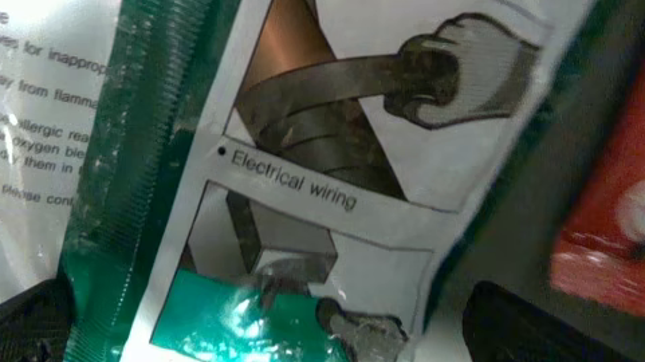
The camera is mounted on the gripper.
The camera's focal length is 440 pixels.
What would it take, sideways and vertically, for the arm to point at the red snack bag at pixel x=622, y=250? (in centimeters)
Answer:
right 7.3 / up 1.7
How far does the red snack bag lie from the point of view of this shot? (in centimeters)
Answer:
8.6
